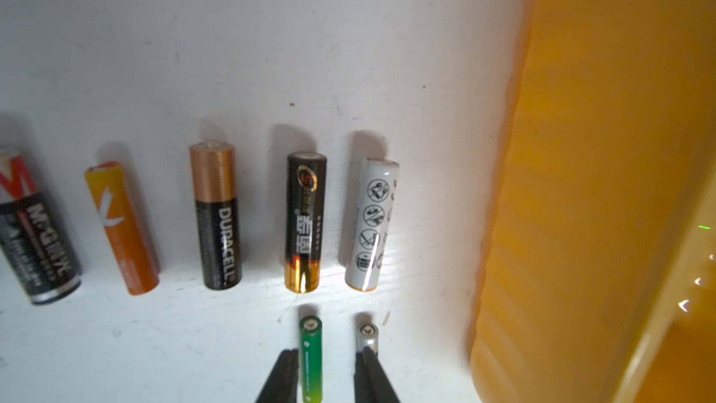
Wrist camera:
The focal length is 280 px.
Question: Robot self-check: advance 0.03m in gripper direction; still short of the thin battery at x=216, y=220?
Answer: nope

Question: Robot self-check: advance 0.01m in gripper direction; still short of the green battery at x=309, y=324?
Answer: yep

Question: how far left or right do the fingers have to go to be in line with the green battery at x=309, y=324
Answer: left by 0.009m

Question: left/right + up/down from the gripper axis to the thin battery at x=216, y=220
Answer: left by 0.037m / up by 0.043m

